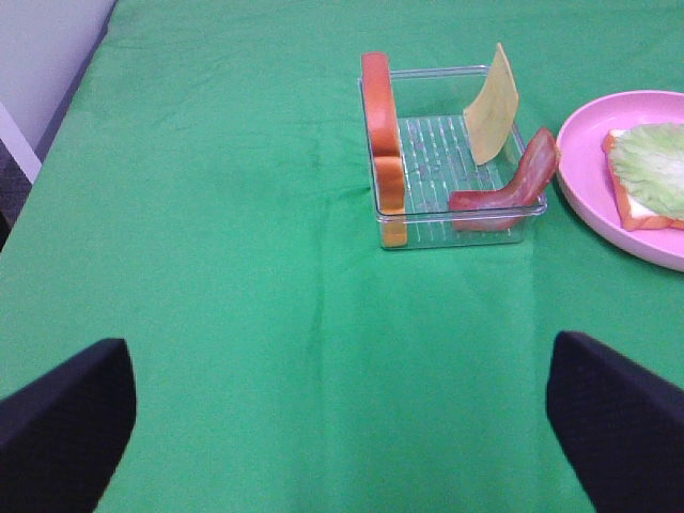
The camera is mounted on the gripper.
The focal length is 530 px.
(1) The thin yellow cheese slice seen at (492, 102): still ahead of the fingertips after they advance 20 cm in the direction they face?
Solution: Yep
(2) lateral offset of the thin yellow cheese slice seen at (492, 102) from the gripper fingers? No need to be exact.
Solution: Right by 0.15 m
